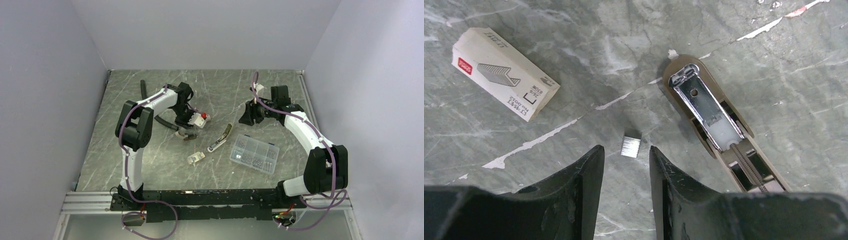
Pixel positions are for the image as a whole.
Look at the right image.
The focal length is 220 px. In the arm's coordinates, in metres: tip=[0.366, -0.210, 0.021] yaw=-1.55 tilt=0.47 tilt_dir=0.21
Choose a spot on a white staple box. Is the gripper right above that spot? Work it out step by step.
White staple box: pixel (504, 72)
Where the gripper would land: (628, 141)
Gap right in the image ≈ -0.068 m
Gap up in the image ≈ 0.052 m
Image right, in the arm's axes = (cos(yaw), sin(yaw)) = (cos(-1.55), sin(-1.55)) = (0.021, -1.000)
Image up, in the arm's axes = (-sin(yaw), cos(yaw)) = (1.000, 0.021)
Move = gap right × image right + gap up × image up = -0.068 × (0.021, -1.000) + 0.052 × (1.000, 0.021) = (0.051, 0.069) m
Target = tip + move = (0.366, -0.210) + (0.051, 0.069) = (0.417, -0.141) m
Length of the move = √(0.051² + 0.069²) = 0.086 m
Lined up (within 0.02 m)? 0.086 ≥ 0.02, so no
